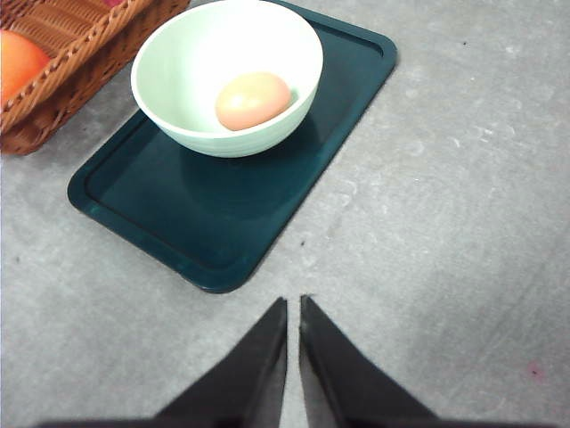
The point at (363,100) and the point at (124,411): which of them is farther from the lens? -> the point at (363,100)
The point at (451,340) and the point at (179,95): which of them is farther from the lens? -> the point at (179,95)
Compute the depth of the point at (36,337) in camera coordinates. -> ~26.2 cm
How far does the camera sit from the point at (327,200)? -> ~29.6 cm
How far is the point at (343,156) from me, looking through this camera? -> ~31.3 cm
